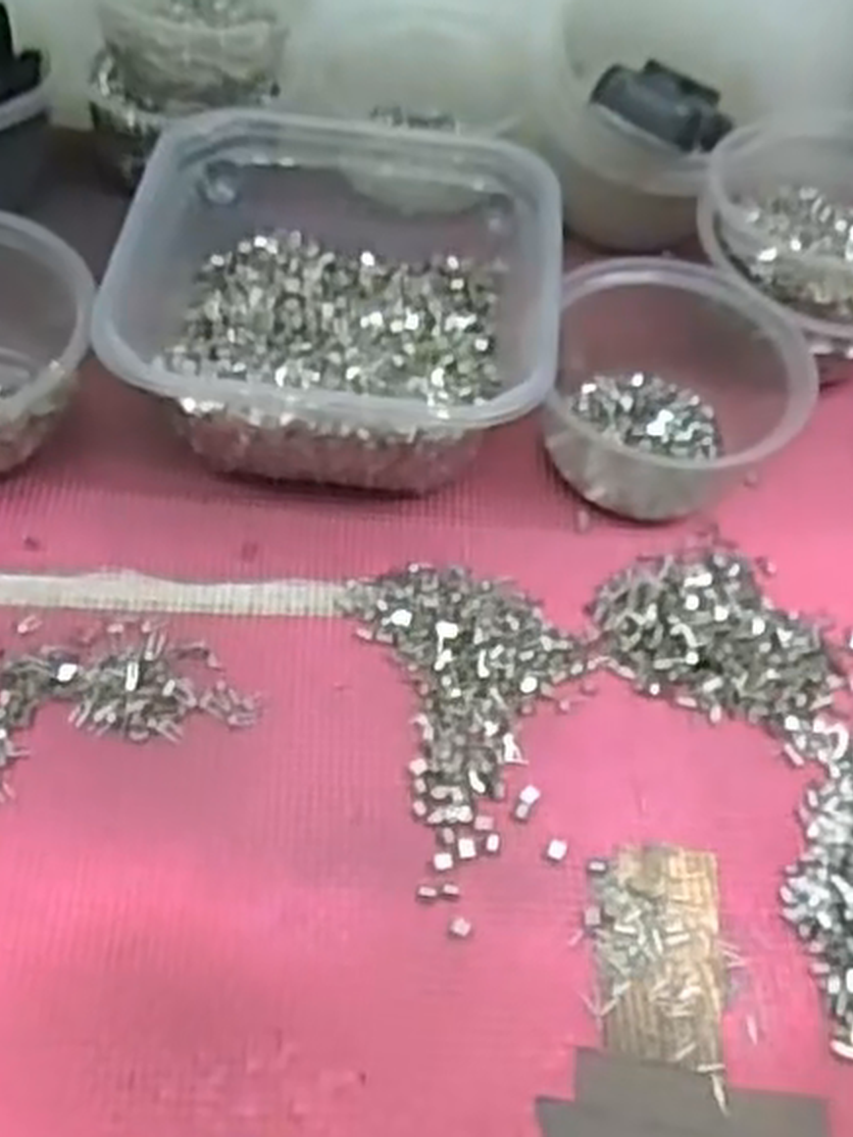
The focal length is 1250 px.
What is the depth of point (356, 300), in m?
0.497
